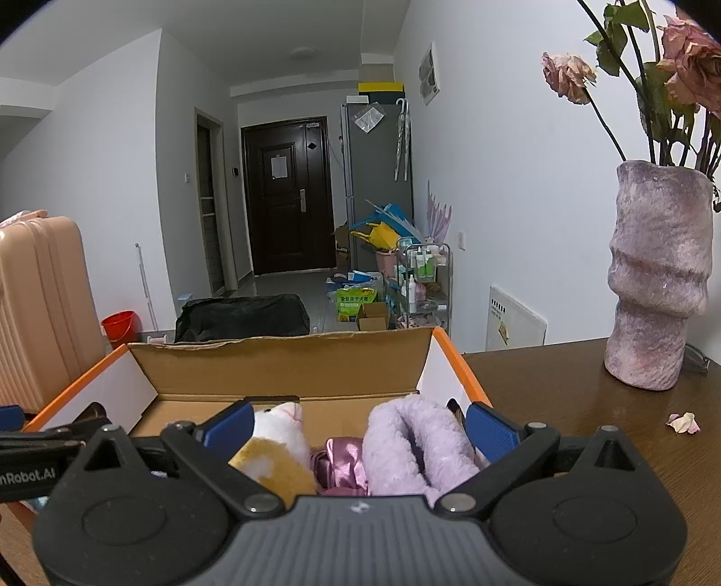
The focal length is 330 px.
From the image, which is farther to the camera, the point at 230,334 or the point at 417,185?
the point at 417,185

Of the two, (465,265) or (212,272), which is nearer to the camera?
(465,265)

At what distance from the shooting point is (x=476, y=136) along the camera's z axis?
120.5 centimetres

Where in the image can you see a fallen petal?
[683,423]

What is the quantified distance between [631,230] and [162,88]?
3.064 metres

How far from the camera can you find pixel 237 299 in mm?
1137

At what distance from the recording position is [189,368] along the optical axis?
310 millimetres

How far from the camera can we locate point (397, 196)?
2662 mm

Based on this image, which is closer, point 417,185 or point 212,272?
point 417,185

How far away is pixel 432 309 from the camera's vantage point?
1.892 meters

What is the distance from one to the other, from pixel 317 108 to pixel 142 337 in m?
3.538

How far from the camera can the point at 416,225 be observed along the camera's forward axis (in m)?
2.627

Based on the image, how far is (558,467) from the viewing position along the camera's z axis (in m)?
0.078

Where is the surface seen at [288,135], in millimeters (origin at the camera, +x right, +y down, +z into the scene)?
(-978, -2554, 3934)

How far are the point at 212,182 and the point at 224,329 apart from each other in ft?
10.340

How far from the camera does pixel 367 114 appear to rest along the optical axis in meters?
2.385

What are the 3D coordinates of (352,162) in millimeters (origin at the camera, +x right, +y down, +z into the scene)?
(-71, -1337, 2537)

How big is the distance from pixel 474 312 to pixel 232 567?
1.567m
